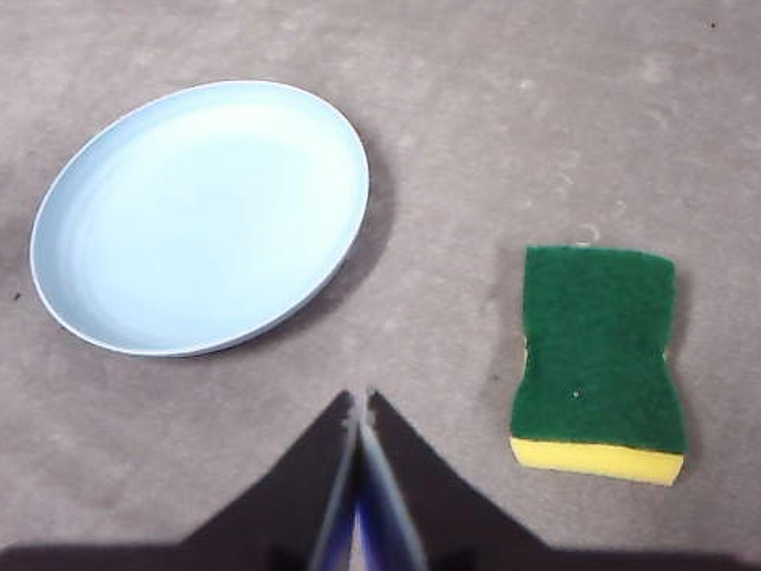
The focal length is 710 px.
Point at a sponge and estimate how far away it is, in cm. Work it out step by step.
Location: (600, 362)
Endpoints: (595, 473), (615, 250)
Apparent size = √((615 − 595)² + (473 − 250)²) = 224 px
Physical size ≈ 10.3 cm
Depth = focal length × physical size ÷ apparent size = 710 × 10.3 ÷ 224 = 32.6 cm
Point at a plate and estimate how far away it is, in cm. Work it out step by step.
Location: (202, 213)
Endpoints: (37, 288), (363, 152)
Apparent size = √((363 − 37)² + (288 − 152)²) = 353 px
Physical size ≈ 19.6 cm
Depth = focal length × physical size ÷ apparent size = 710 × 19.6 ÷ 353 = 39.4 cm
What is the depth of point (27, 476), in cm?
36.2
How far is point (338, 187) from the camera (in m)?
0.416
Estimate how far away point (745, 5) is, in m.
0.460
